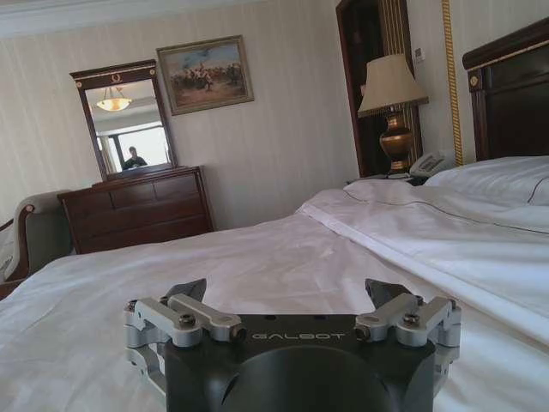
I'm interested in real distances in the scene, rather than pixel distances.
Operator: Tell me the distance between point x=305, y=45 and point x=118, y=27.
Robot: 5.6 feet
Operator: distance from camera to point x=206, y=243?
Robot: 4.0 feet
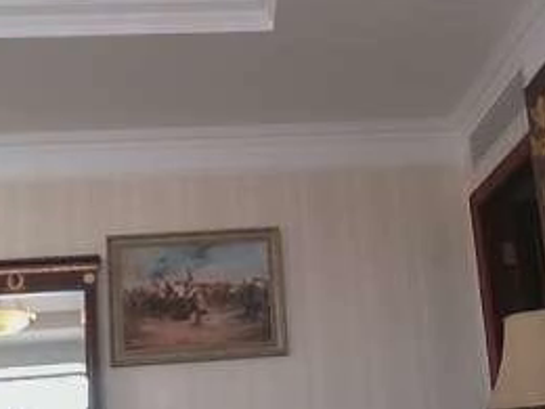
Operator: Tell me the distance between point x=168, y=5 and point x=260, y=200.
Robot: 3.8 feet
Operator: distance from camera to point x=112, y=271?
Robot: 12.3 feet
